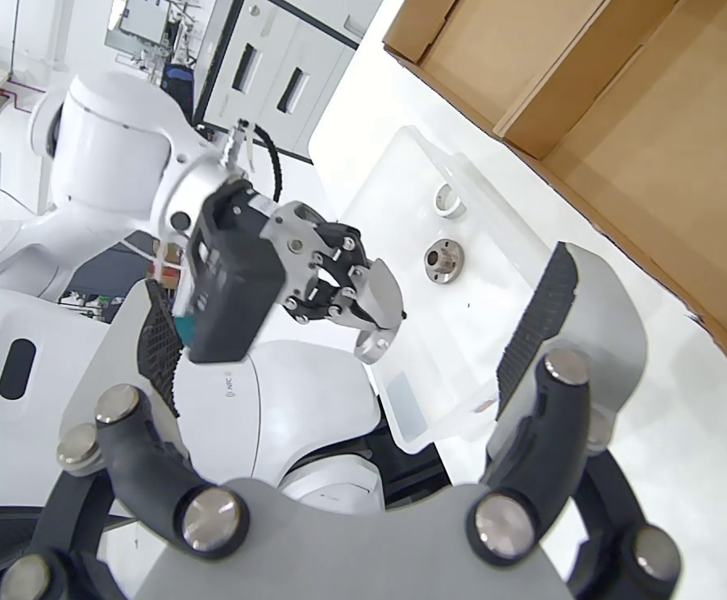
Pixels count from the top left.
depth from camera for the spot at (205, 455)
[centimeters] 46.7
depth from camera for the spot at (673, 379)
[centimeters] 28.0
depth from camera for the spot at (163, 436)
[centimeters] 7.6
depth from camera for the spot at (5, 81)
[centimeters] 488.8
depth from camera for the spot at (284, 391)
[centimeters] 53.1
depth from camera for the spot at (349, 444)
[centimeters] 57.9
